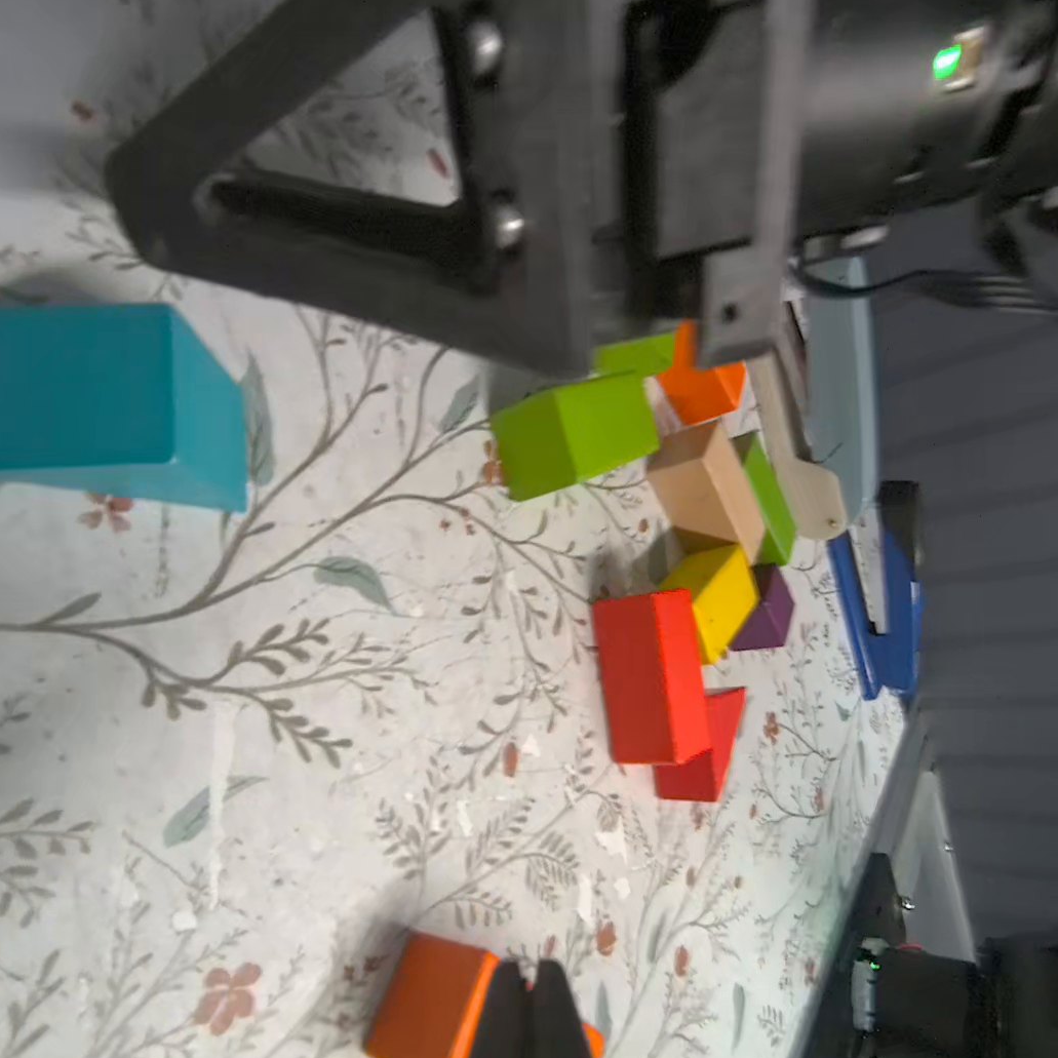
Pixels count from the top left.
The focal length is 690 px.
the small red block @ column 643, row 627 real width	0.038 metres
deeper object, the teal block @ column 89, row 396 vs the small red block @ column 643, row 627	the small red block
